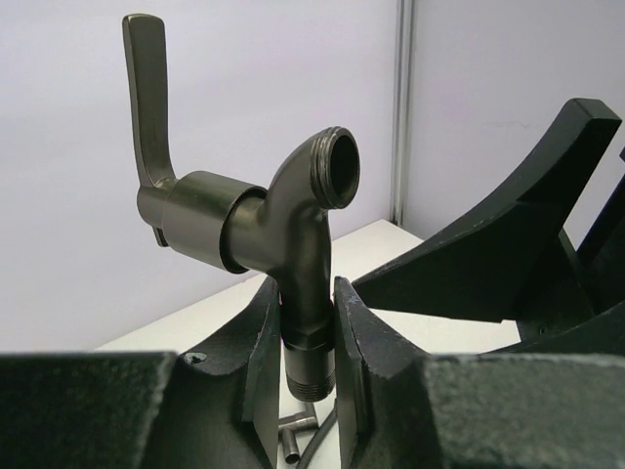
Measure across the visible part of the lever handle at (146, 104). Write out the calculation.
Actual size ≈ 1.1 cm
Endpoints: (131, 106), (167, 103)
Apparent size = sqrt((167 - 131)^2 + (106 - 103)^2) = 36 px
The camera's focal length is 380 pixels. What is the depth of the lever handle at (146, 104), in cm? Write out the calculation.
Depth = focal length * actual size / apparent size = 380 * 1.1 / 36 = 11.6 cm
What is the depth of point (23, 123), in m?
0.497
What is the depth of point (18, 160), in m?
0.510
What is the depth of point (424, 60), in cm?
78.0
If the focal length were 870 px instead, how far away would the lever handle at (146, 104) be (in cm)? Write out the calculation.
Depth = focal length * actual size / apparent size = 870 * 1.1 / 36 = 26.6 cm
